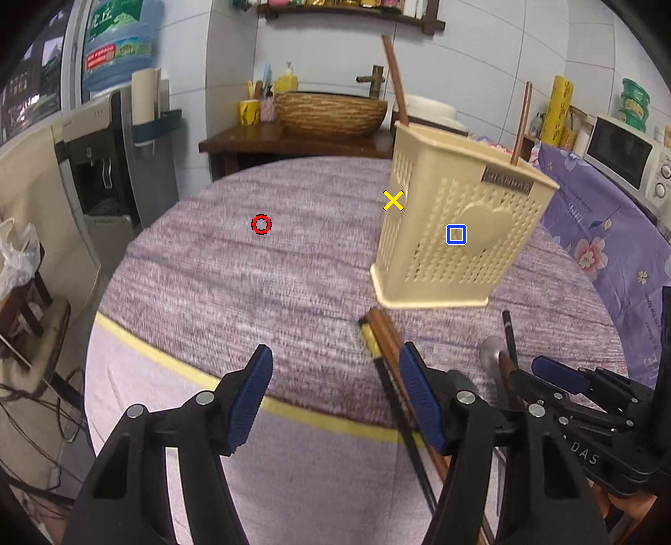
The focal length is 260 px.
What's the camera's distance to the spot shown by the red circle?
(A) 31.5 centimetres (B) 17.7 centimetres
(A) 31.5 centimetres

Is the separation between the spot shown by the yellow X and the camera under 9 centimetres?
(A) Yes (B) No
(B) No

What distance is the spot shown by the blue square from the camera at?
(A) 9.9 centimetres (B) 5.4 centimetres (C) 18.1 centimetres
(C) 18.1 centimetres

